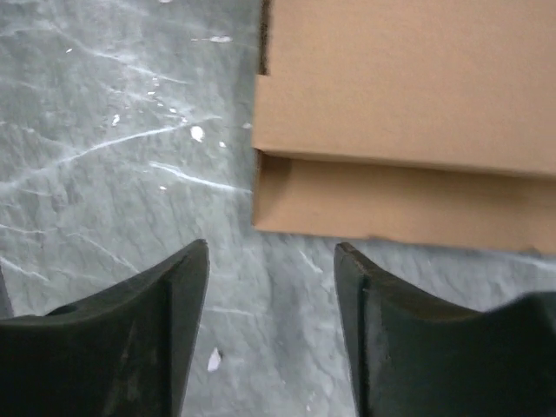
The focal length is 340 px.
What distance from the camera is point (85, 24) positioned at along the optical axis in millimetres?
184

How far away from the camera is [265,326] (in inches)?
8.41

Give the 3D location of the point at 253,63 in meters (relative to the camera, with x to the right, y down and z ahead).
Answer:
(-0.017, -0.078, 0.188)

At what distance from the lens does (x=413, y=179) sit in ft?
0.640

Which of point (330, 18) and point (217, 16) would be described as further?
point (217, 16)

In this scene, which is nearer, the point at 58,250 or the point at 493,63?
the point at 493,63

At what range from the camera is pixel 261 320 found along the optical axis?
0.213 m

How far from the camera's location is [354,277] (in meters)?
0.112

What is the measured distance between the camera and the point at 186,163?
19.7 centimetres

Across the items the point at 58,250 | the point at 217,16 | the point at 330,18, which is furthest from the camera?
the point at 58,250

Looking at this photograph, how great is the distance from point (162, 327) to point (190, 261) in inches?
1.26

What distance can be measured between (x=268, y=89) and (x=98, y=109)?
112 millimetres

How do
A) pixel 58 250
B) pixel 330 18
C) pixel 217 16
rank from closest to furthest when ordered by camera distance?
pixel 330 18 < pixel 217 16 < pixel 58 250

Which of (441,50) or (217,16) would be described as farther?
(217,16)

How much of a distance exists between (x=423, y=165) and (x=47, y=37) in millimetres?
208

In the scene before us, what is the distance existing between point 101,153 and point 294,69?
0.126m

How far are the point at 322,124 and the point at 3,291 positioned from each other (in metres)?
0.219

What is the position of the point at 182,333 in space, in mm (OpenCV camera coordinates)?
(-31, 39, 105)

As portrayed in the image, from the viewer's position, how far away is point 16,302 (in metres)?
0.210

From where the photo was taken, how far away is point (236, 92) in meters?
0.190

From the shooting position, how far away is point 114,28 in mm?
184

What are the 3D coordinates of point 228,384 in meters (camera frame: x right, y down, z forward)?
(-0.037, 0.116, 0.220)

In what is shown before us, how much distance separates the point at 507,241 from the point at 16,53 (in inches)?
11.72
